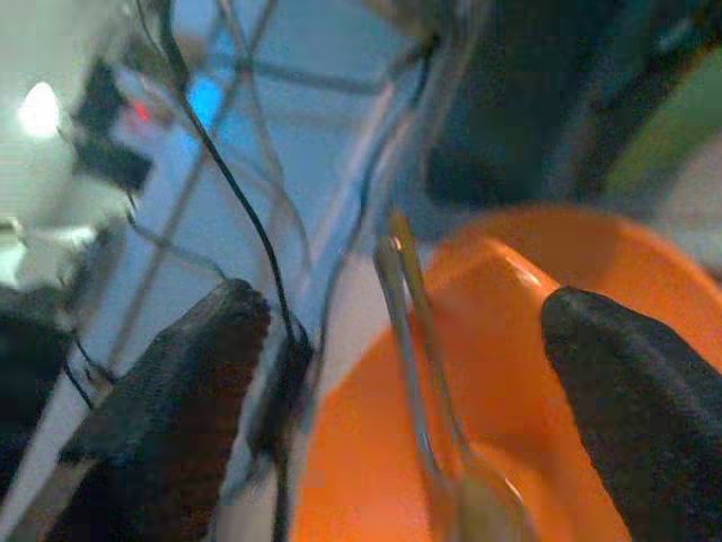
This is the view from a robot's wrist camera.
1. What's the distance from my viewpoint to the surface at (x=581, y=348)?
The depth of the surface at (x=581, y=348) is 8.6 cm.
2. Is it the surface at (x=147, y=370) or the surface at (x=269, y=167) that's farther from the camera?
Measured from the camera, the farther of the surface at (x=147, y=370) and the surface at (x=269, y=167) is the surface at (x=269, y=167).
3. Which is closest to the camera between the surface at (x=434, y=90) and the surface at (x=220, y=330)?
Out of the surface at (x=434, y=90) and the surface at (x=220, y=330), closest to the camera is the surface at (x=220, y=330).
